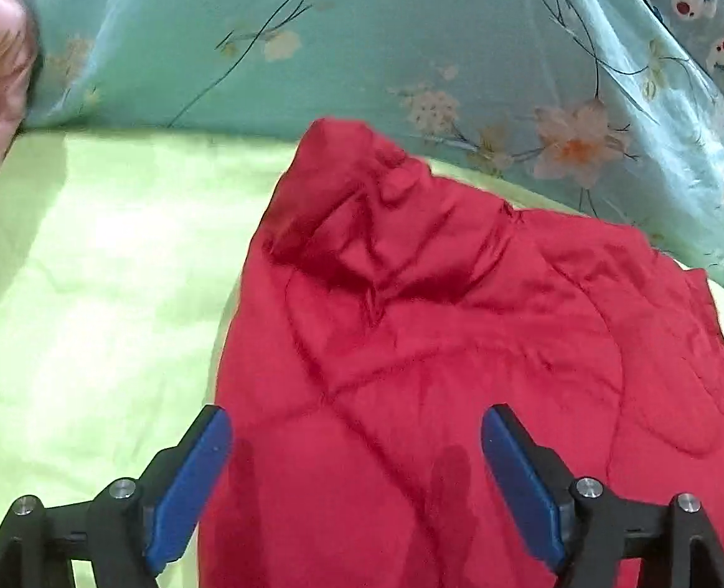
farthest of the spot at (x=78, y=90) and the spot at (x=161, y=524) - the spot at (x=78, y=90)
the spot at (x=193, y=150) z-depth - 299 millimeters
deeper object, the spot at (x=415, y=196) vs the spot at (x=115, y=144) - the spot at (x=115, y=144)
camera range to the spot at (x=66, y=436) - 154 millimeters
distance from the spot at (x=193, y=150) to the spot at (x=415, y=196) - 223 millimeters
depth of the spot at (x=32, y=368) - 169 millimeters
